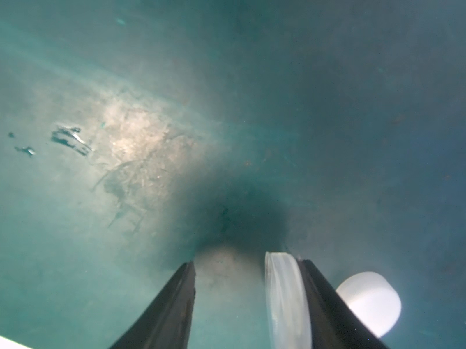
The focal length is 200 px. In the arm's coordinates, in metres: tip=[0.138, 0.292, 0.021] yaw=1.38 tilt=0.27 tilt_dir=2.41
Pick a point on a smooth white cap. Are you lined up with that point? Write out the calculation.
Smooth white cap: pixel (367, 292)
Spot straight below the gripper: (240, 258)
Offset right in the picture ≈ 0.072 m
Offset up in the picture ≈ -0.022 m
Picture right, in the arm's axes = (cos(yaw), sin(yaw)) = (cos(1.38), sin(1.38)) = (0.190, 0.982)
Picture up, in the arm's axes = (-sin(yaw), cos(yaw)) = (-0.982, 0.190)
Move = offset right · picture right + offset up · picture up = 0.072 · (0.190, 0.982) + (-0.022) · (-0.982, 0.190) = (0.035, 0.067) m
Goal = tip + move = (0.138, 0.292) + (0.035, 0.067) = (0.173, 0.359) m
Distance to move = √(0.035² + 0.067²) = 0.076 m
Lined up (within 0.02 m)? 0.076 ≥ 0.02, so no
